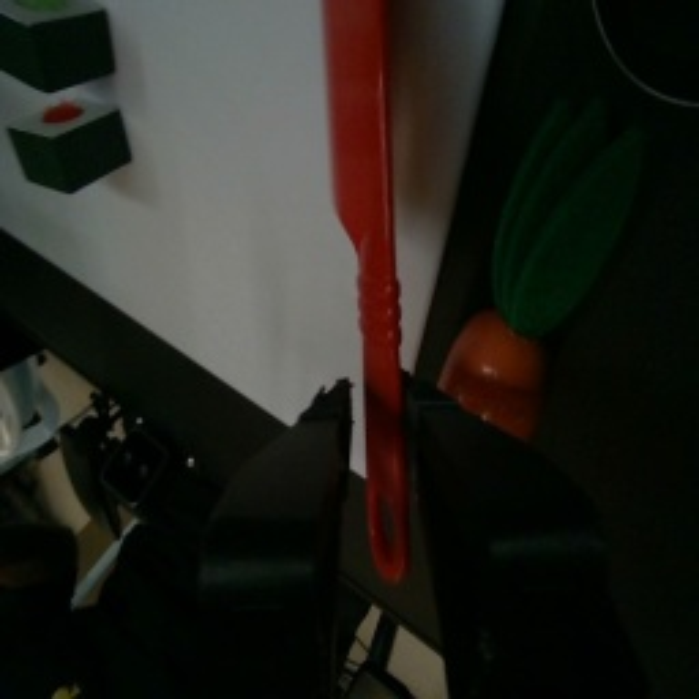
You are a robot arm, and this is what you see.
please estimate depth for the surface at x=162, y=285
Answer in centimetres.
26.8
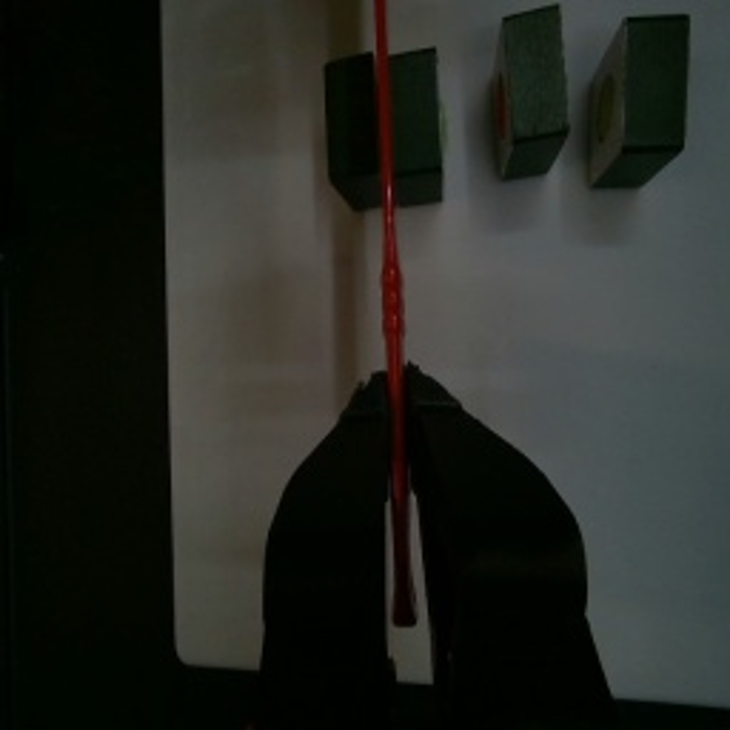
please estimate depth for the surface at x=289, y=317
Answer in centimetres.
21.9
